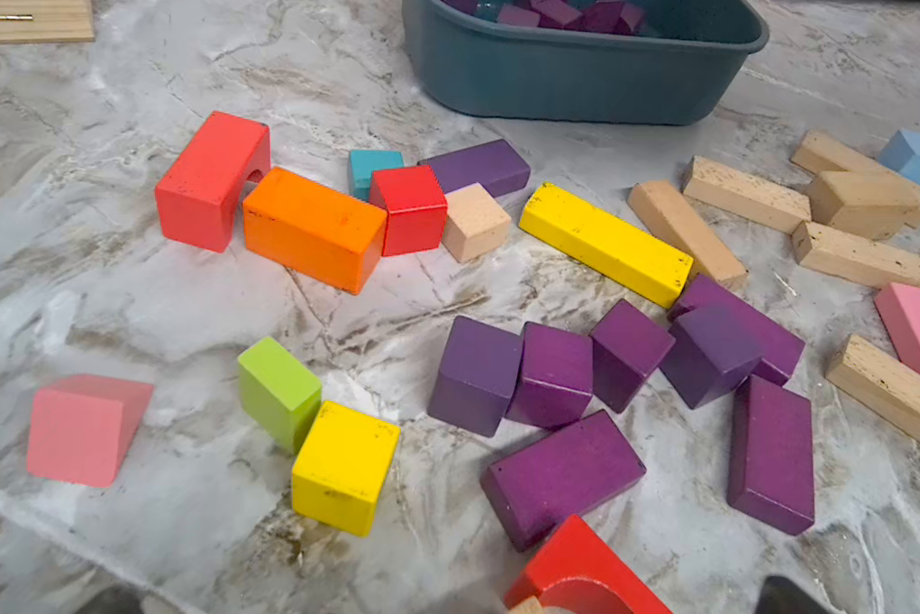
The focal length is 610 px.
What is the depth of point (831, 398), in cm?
29.5
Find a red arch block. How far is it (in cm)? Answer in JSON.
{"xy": [578, 576], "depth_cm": 18.9}
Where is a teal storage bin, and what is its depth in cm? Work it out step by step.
Pixel: (493, 69)
Endpoints: (402, 4), (760, 48)
Size in the image = √((760 − 402)² + (48 − 4)²) = 361 px
True size ≈ 22.3 cm
Distance = focal length × true size / size in the image = 610 × 22.3 / 361 = 37.7 cm
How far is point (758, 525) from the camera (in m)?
0.244
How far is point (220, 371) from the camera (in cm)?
23.7
